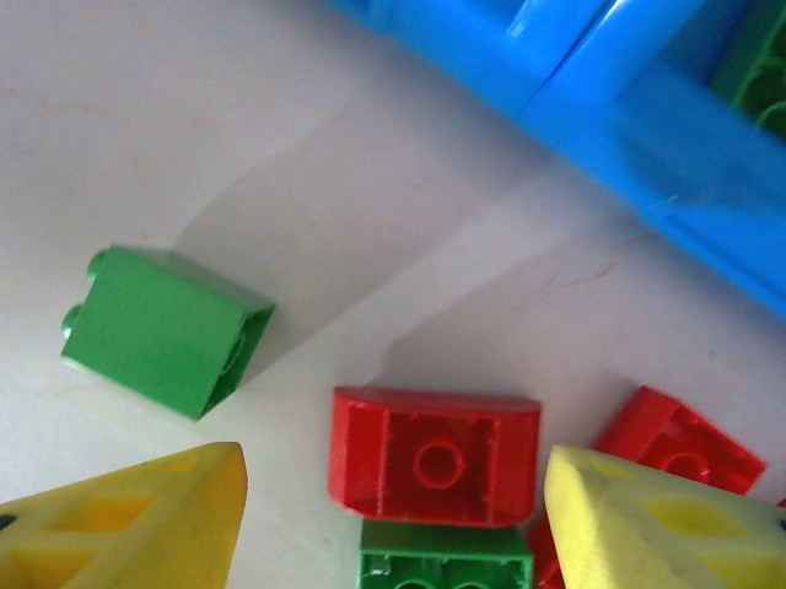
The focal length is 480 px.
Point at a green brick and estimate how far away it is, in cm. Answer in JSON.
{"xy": [166, 330], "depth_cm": 12.1}
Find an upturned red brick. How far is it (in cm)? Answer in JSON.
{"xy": [436, 457], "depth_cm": 13.8}
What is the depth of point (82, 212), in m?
0.150
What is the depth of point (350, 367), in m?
0.152
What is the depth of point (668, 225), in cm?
12.4
